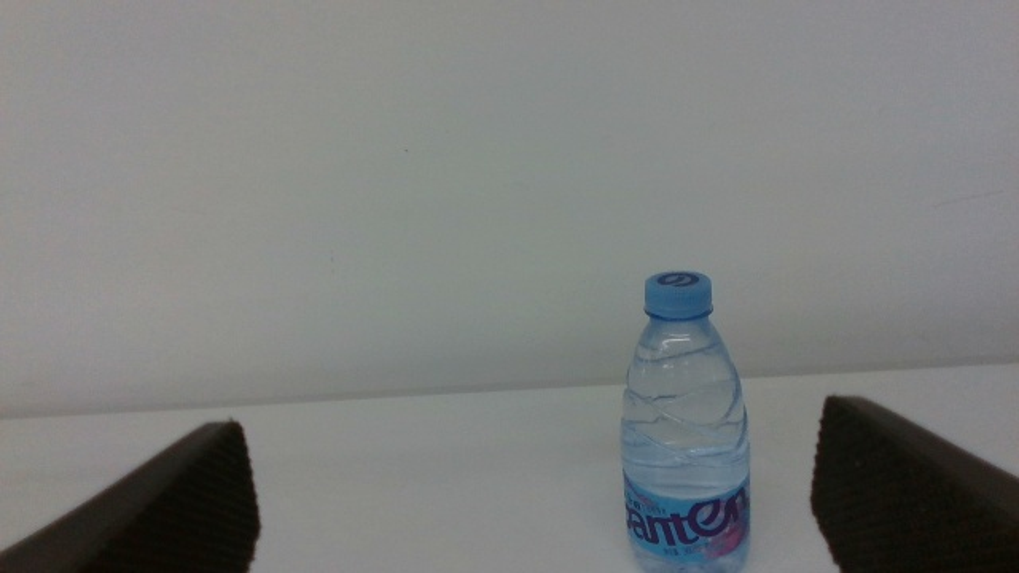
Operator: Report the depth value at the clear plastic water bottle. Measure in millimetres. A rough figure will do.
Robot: 343 millimetres.
